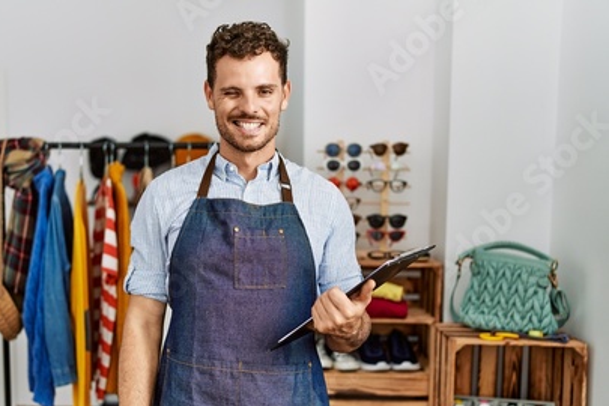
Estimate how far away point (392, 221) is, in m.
2.68
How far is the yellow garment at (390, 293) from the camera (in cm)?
254.3
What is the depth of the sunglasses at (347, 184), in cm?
275.8
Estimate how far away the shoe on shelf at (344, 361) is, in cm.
255.3
